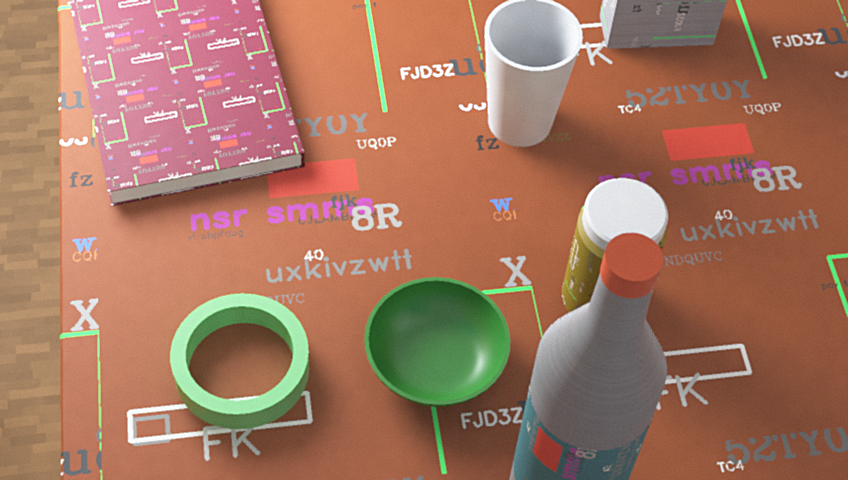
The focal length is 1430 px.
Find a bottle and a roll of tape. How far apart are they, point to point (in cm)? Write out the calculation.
Bottle: pixel (596, 376), depth ~ 79.4 cm
Roll of tape: pixel (222, 317), depth ~ 103.8 cm
Gap across the image ~ 24.2 cm
Depth gap = 103.8 - 79.4 = 24.4 cm
Straight-line distance = sqrt(gap across the image**2 + depth gap**2) = sqrt(24.2**2 + 24.4**2) = 34.4 cm
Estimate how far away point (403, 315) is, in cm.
104.8
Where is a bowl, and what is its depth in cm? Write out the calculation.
Position in the image: (437, 341)
Edge pixels: (365, 342), (509, 342)
Span in the image = 509 - 365 = 144 px
True span ~ 10.3 cm
Distance = focal length * true span / span in the image = 1430 * 10.3 / 144 = 102.3 cm
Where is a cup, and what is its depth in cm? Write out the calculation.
Position in the image: (523, 88)
Edge pixels: (487, 73), (570, 73)
Span in the image = 570 - 487 = 83 px
True span ~ 6.3 cm
Distance = focal length * true span / span in the image = 1430 * 6.3 / 83 = 108.5 cm
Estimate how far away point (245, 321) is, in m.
1.050
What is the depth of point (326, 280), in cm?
107.5
